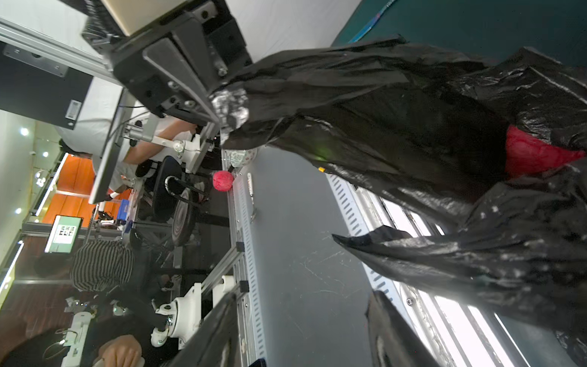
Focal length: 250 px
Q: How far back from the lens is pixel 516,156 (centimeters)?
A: 23.0cm
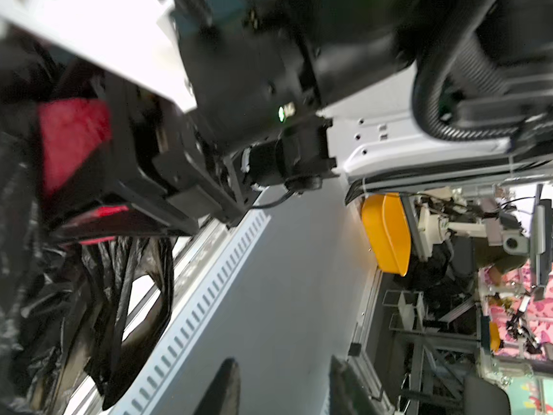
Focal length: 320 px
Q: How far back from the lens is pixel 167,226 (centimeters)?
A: 15.5cm
